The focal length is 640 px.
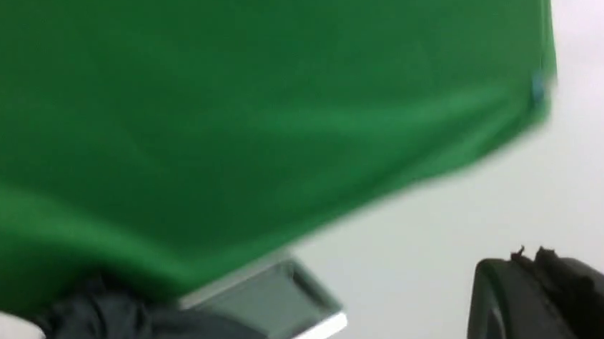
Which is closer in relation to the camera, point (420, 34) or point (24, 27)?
point (24, 27)

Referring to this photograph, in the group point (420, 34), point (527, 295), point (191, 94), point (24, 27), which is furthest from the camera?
point (420, 34)

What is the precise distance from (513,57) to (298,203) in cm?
31.8

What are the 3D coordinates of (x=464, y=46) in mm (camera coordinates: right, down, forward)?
(180, -137, 719)

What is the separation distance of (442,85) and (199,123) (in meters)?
0.29

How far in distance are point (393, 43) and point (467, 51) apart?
0.364ft

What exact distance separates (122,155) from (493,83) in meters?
0.45

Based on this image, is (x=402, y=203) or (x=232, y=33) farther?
(x=402, y=203)

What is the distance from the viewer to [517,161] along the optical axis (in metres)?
0.76

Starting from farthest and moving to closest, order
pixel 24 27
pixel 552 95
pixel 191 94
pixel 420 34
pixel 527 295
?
pixel 552 95 > pixel 420 34 > pixel 191 94 > pixel 24 27 > pixel 527 295

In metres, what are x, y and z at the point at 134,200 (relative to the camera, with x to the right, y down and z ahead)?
(-0.153, 0.029, 0.587)

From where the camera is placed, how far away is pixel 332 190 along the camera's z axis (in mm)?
704

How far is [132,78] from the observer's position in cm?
53.6

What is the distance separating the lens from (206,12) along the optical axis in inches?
21.36

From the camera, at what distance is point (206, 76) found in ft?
1.86

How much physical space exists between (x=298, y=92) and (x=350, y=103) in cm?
6.8

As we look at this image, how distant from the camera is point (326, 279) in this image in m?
0.64

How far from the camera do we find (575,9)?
1096 millimetres

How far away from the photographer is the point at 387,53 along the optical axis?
66.4cm

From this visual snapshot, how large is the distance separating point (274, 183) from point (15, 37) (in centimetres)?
28.5

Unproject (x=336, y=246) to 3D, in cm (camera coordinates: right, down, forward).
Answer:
(3.6, 8.0, 67.8)

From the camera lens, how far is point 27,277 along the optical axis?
563 millimetres

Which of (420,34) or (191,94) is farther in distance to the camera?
(420,34)
